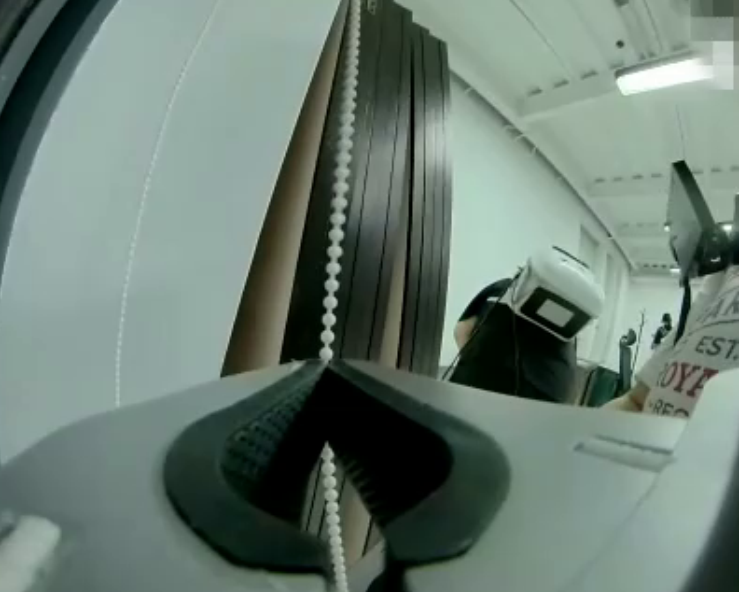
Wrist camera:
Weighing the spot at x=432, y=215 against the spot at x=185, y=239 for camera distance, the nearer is the spot at x=185, y=239.
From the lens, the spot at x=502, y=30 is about 4 ft away.
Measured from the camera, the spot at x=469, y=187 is 7 ft away.
